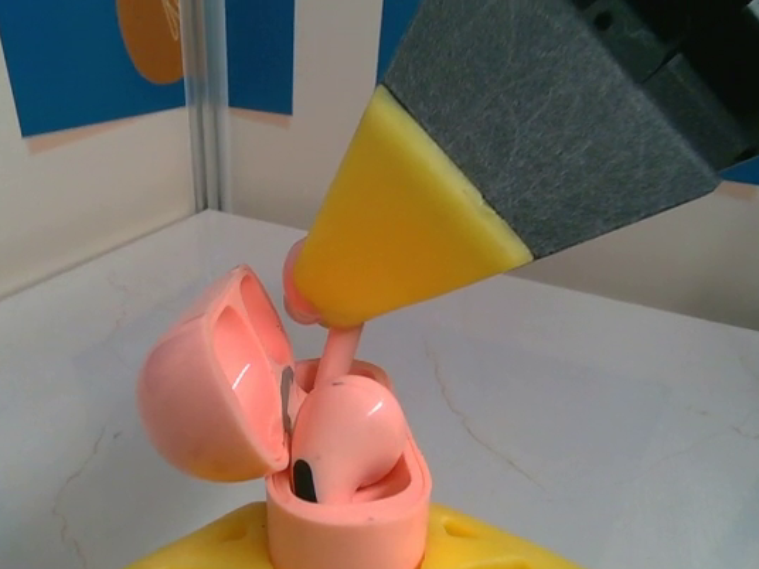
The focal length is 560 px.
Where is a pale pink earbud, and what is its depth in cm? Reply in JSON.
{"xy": [349, 438], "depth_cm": 6.8}
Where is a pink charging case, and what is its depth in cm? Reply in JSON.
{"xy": [223, 388], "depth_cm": 6.0}
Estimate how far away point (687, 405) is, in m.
0.430
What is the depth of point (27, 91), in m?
0.524
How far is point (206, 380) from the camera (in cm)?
6.0
